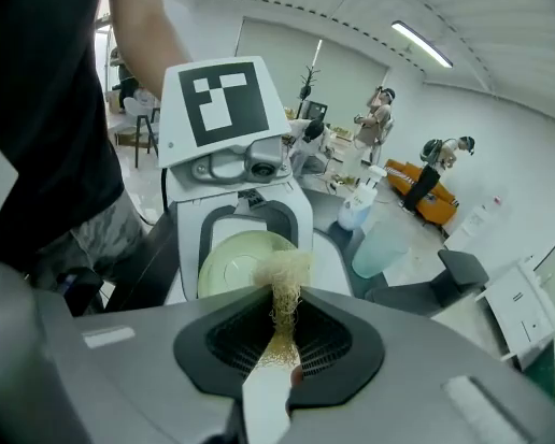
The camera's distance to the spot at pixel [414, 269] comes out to 4.7 feet.
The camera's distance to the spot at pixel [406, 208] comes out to 7.9 feet.
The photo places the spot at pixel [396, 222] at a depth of 6.8 feet.
